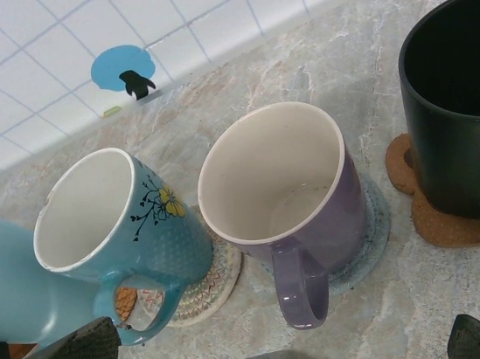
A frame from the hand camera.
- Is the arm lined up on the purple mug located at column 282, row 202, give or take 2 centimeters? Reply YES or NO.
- NO
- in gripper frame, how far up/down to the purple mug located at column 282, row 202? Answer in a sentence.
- Go 3.6 centimeters down.
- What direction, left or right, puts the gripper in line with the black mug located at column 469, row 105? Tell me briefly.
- Right, I think.
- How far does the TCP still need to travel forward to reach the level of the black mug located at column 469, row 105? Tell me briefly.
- About 15.9 centimeters.
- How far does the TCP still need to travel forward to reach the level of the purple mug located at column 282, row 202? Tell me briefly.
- Estimated 16.8 centimeters.
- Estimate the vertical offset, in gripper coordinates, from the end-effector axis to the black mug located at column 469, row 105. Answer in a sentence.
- Shift 3.8 centimeters up.
